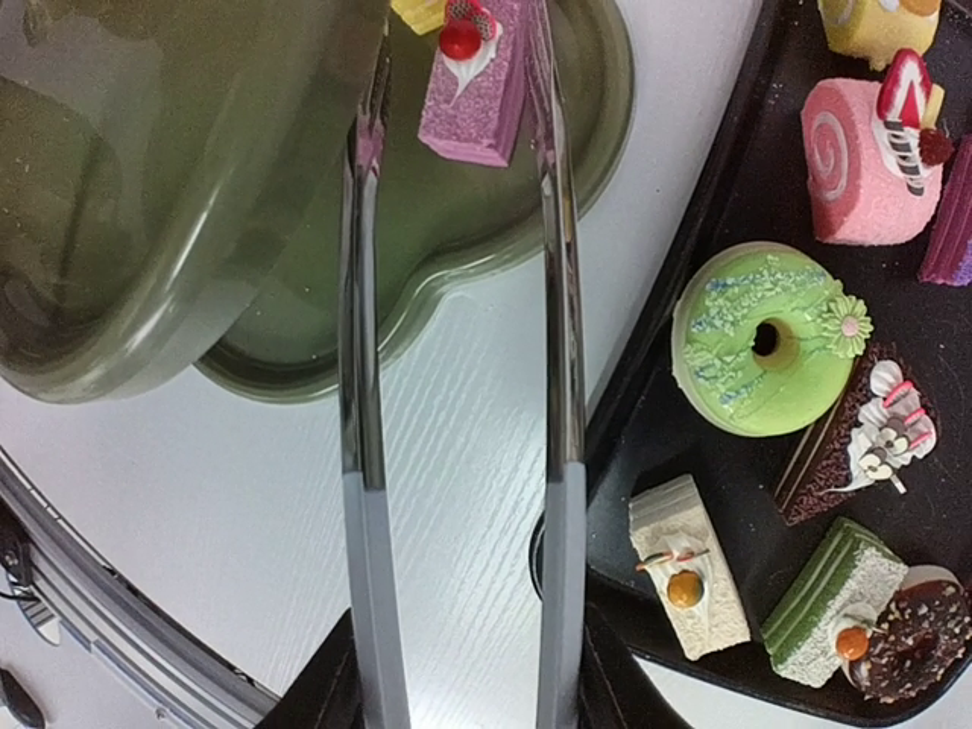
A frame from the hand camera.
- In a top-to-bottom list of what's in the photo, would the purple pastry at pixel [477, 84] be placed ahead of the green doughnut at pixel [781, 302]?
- Yes
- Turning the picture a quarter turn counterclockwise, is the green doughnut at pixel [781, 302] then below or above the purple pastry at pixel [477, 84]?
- Above
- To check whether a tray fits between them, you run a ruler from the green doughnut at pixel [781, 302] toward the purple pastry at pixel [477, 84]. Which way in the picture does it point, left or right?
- Left
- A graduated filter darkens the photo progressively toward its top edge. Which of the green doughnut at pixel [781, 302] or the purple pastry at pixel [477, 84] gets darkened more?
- The purple pastry
